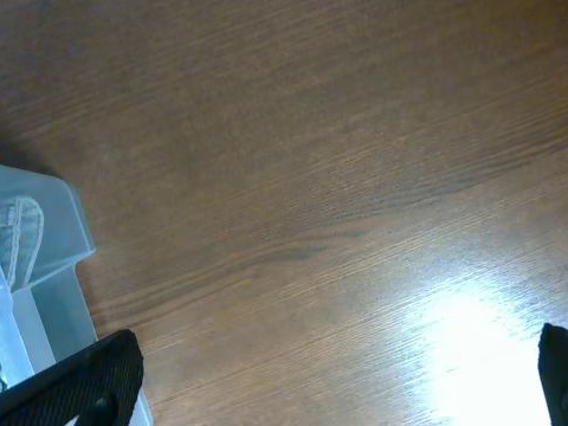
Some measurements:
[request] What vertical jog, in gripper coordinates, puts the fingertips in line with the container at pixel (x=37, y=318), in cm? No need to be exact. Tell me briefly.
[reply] Move 7 cm down.
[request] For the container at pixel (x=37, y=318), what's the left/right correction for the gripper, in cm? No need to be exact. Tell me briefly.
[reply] 16 cm to the left or so.
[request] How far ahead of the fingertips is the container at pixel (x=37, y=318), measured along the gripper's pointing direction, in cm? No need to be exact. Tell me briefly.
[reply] Close to 9 cm.
